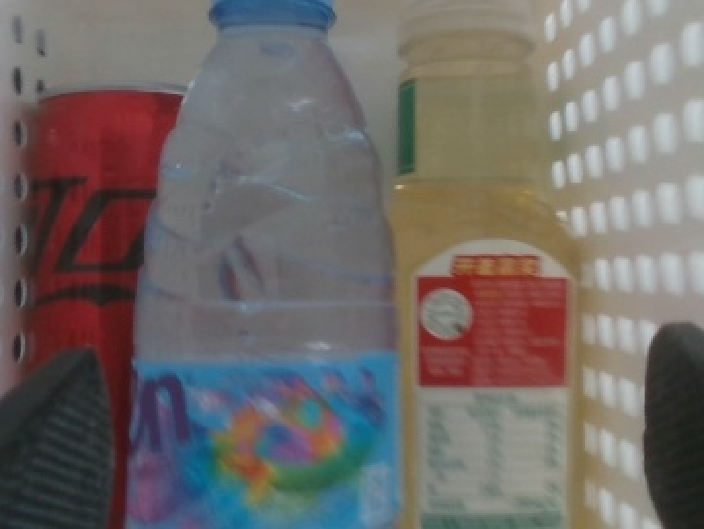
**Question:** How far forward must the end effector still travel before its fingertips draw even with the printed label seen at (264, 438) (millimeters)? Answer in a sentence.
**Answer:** The gripper's remaining advance to be level with the printed label seen at (264, 438) is 58 millimeters.

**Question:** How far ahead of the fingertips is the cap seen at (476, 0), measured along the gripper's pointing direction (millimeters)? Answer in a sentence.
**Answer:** The cap seen at (476, 0) lies ahead of the gripper tips, along the gripper axis, by 160 millimeters.

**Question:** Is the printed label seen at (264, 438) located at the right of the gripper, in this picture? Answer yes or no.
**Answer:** no

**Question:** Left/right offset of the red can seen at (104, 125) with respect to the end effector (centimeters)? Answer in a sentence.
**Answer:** The TCP must translate sideways to align with the red can seen at (104, 125), by 7.8 centimeters to the left.

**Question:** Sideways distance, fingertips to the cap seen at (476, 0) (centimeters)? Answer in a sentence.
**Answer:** Laterally, the cap seen at (476, 0) lies away from the gripper tips by 3.1 centimeters to the right.

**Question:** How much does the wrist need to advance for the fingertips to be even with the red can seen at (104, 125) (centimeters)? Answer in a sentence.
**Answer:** To be level with the red can seen at (104, 125), the gripper must still advance 14.6 centimeters.

